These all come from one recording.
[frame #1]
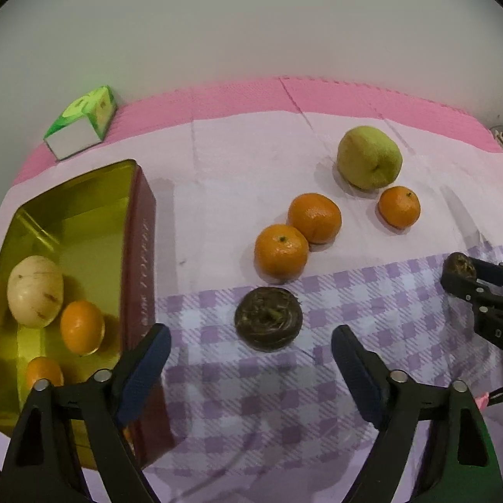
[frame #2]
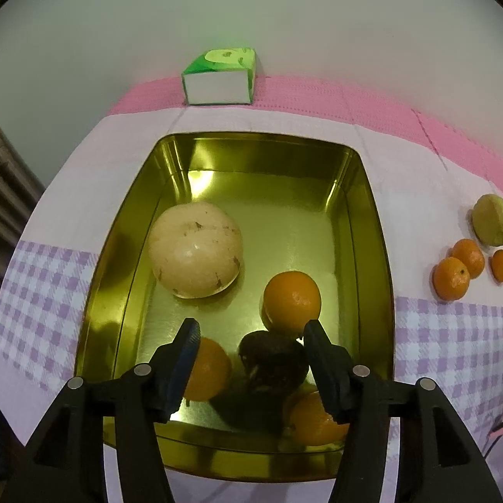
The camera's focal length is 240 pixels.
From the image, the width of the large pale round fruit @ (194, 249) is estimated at 0.060m.
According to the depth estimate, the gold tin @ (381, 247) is 0.134m from the camera.
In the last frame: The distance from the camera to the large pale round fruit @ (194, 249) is 0.135m.
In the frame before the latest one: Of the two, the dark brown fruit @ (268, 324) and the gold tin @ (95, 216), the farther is the gold tin.
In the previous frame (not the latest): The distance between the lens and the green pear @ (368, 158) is 0.175m.
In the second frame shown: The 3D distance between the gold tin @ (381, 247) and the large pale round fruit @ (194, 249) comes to 0.114m.
